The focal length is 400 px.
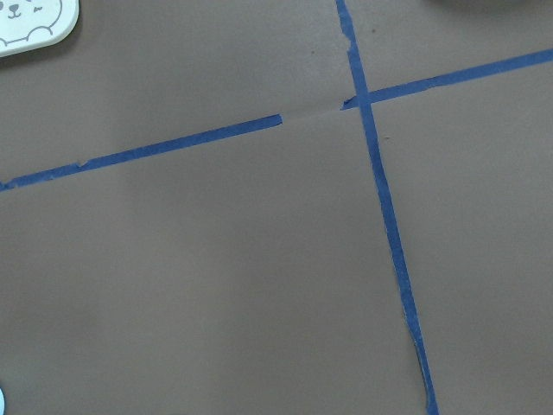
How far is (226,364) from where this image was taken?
1.121ft

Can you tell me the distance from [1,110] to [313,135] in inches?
12.02

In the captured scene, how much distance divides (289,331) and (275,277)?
4.6 cm

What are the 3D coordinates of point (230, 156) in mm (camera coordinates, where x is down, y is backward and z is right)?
(-45, -355, -42)

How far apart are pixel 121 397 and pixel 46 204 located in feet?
0.620

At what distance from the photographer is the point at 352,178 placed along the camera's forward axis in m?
0.339

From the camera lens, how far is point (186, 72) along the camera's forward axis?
0.366 m

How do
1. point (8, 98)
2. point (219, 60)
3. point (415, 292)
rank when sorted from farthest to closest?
point (8, 98)
point (219, 60)
point (415, 292)

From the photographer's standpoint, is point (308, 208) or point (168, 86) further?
point (168, 86)

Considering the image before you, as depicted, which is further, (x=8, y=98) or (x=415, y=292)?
(x=8, y=98)

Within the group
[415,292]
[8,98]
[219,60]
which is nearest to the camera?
[415,292]

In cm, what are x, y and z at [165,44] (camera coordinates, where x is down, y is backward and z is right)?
(-15.0, -37.1, -10.4)

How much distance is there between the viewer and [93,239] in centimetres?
36.6

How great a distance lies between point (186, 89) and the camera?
365 mm

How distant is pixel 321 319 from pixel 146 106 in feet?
0.810

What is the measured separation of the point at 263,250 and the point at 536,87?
261mm

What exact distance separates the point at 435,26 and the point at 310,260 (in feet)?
0.742

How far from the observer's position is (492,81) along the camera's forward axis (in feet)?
1.083

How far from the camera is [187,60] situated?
36.7 cm

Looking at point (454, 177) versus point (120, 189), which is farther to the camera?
point (120, 189)

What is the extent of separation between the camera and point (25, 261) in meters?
0.373

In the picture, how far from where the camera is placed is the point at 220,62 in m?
0.363

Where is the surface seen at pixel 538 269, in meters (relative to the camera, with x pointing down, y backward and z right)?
(0.050, -0.315, 0.206)
